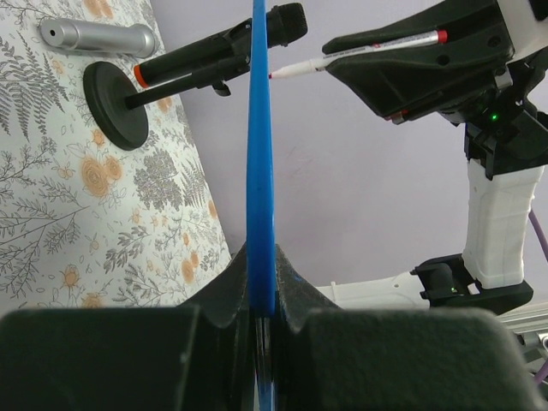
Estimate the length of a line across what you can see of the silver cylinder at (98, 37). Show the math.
Physical size ≈ 3.1 cm
Endpoints: (97, 51), (100, 24)
Size in the image = sqrt((100 - 97)^2 + (51 - 24)^2) = 27 px
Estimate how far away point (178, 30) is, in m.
0.722
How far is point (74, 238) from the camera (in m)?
0.313
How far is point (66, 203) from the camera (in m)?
0.316
